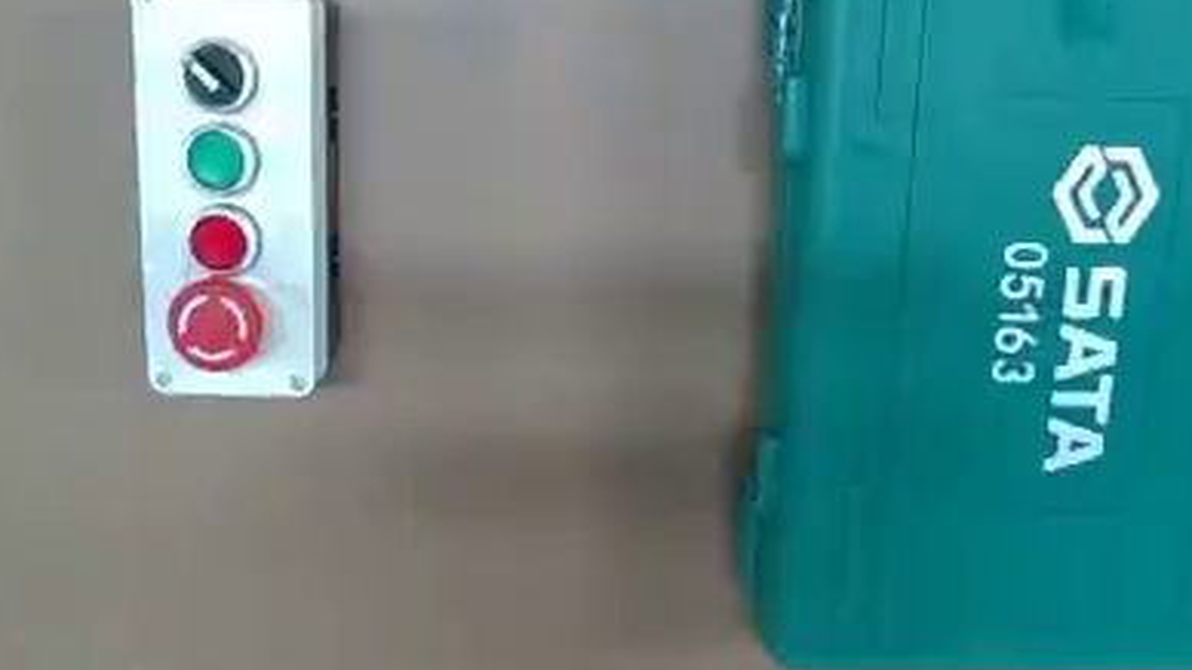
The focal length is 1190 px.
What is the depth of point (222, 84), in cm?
46.7
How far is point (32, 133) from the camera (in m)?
0.546
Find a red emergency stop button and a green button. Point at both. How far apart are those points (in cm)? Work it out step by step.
Red emergency stop button: pixel (213, 311), depth ≈ 48.6 cm
Green button: pixel (219, 161), depth ≈ 47.7 cm
Gap across the image ≈ 6.1 cm
Depth gap = 48.6 - 47.7 = 0.9 cm
Distance = √(gap across the image² + depth gap²) = √(6.1² + 0.9²) = 6.2 cm
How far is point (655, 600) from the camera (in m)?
0.607
